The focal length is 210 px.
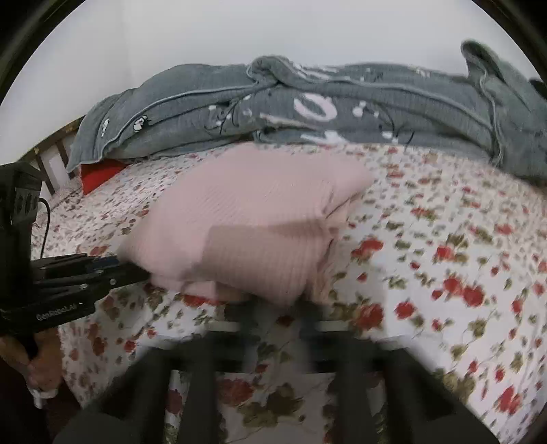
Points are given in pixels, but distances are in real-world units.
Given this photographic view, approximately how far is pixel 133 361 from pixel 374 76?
63.9 cm

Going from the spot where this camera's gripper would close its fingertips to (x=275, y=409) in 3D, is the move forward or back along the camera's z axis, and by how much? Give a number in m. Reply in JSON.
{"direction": "back", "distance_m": 0.043}

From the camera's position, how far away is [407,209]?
207 millimetres

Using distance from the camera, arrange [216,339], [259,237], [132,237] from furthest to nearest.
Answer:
[132,237] > [259,237] > [216,339]

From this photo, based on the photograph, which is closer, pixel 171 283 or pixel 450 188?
pixel 171 283

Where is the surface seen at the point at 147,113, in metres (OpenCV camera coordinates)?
(-0.383, -0.350, 0.457)

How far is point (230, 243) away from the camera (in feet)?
0.397

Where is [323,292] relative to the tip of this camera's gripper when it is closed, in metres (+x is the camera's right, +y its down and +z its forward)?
(0.031, 0.006, 0.016)

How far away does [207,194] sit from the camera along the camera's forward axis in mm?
169

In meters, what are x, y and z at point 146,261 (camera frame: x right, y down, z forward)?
(-0.101, 0.022, 0.139)

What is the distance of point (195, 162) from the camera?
1.575 feet

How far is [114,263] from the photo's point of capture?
0.460 feet

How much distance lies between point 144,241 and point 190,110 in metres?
0.482

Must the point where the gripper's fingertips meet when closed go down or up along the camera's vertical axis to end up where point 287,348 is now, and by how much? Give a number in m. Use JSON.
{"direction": "down", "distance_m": 0.033}

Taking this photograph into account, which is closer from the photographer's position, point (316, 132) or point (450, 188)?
point (450, 188)

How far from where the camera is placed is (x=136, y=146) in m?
0.548

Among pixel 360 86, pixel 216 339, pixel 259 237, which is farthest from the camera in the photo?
pixel 360 86

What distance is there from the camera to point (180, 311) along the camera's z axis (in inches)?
5.66

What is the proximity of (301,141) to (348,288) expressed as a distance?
15.13 inches

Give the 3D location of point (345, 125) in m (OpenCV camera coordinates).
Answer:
(0.143, -0.228, 0.390)

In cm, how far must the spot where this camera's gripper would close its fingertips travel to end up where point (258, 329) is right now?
3.0

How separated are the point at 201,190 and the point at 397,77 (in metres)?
0.507

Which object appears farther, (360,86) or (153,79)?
(153,79)

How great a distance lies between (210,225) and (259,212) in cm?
3.4

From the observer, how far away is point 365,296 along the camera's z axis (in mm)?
131

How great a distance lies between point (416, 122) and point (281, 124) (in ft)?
1.007

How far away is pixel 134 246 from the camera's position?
0.479 ft
